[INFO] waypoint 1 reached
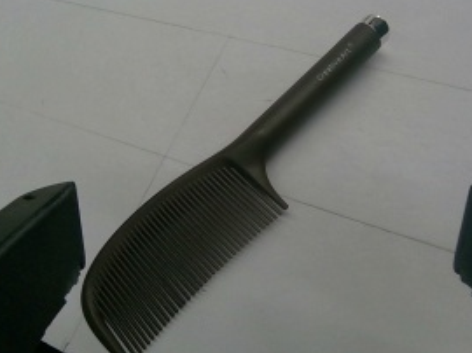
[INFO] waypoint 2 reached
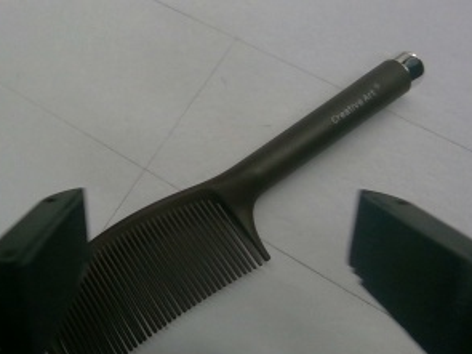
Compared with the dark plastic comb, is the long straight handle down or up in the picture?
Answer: Up
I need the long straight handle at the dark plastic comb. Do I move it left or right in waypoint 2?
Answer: Left
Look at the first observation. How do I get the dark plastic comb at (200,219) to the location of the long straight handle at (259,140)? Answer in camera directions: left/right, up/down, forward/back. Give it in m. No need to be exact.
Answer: 0.03 metres right / 0.04 metres up / 0.01 metres forward
